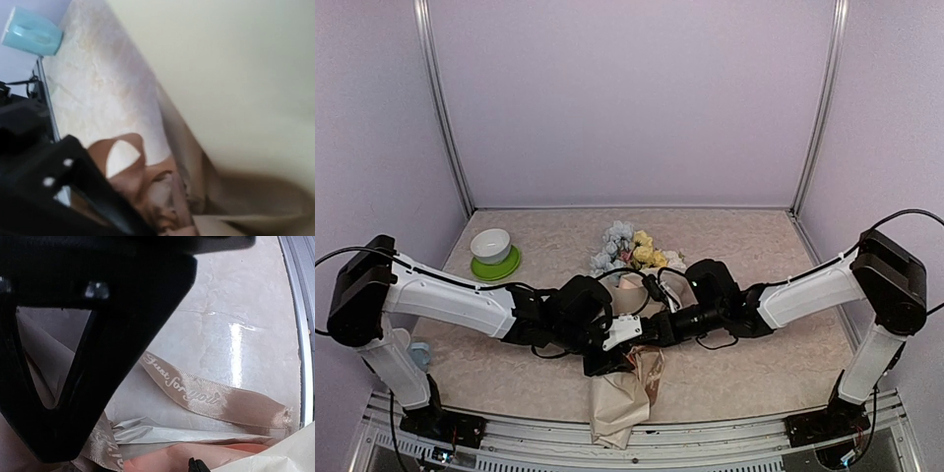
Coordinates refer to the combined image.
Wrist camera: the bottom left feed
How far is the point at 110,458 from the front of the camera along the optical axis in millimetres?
86

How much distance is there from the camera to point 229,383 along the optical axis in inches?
6.16

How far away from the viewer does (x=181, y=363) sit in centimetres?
16.1

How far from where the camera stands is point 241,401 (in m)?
0.15

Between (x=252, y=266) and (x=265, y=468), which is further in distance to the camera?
(x=252, y=266)

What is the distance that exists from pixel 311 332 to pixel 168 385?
0.14 meters

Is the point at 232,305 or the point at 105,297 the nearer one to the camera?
the point at 105,297

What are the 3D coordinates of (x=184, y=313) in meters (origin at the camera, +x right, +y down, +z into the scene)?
(0.021, -0.033, 0.173)

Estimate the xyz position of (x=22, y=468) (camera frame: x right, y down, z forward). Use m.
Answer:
(-0.074, 0.062, 0.091)

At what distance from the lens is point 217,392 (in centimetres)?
15.4

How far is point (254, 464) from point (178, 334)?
0.11m

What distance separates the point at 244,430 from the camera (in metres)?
0.14

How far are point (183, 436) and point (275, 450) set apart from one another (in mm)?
57

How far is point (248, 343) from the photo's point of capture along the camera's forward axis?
16.6 cm

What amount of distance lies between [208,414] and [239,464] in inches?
1.88

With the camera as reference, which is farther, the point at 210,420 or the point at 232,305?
the point at 232,305

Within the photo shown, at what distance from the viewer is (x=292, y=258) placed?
194 mm
